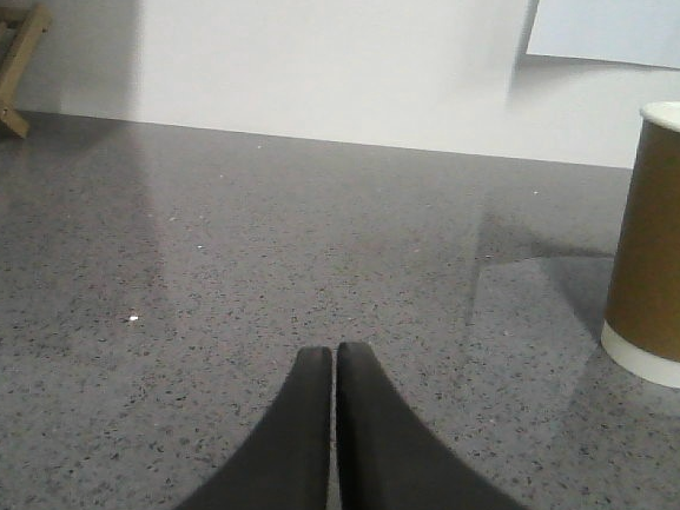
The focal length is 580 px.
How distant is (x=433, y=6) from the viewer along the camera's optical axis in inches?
23.59

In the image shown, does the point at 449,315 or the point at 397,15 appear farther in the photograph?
the point at 397,15

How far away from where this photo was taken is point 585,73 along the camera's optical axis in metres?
0.619

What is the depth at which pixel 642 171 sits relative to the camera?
0.928ft

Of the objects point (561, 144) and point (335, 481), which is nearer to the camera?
point (335, 481)

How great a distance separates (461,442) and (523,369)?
0.068 meters

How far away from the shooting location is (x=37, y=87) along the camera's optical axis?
661mm

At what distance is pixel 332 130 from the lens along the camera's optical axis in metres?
0.663

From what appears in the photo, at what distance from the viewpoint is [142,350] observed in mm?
281

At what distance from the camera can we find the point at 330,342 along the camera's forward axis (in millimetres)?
300

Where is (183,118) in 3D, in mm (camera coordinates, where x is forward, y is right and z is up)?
(667, -183, 159)

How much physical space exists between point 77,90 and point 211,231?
0.372m

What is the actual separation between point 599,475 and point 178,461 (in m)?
0.165

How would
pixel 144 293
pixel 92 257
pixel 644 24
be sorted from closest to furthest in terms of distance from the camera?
pixel 144 293, pixel 92 257, pixel 644 24

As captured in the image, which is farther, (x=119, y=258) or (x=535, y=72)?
(x=535, y=72)

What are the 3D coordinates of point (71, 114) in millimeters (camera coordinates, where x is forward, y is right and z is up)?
(671, -315, 165)

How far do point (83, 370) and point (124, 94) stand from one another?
48.0 centimetres

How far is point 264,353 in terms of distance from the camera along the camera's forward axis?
0.940 ft

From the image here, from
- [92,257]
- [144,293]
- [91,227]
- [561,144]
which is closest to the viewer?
[144,293]

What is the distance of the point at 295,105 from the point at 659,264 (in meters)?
0.456

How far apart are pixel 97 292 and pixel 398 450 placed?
28.5 centimetres

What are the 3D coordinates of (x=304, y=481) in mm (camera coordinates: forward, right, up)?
(71, -4, -27)

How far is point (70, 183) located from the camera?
0.472m
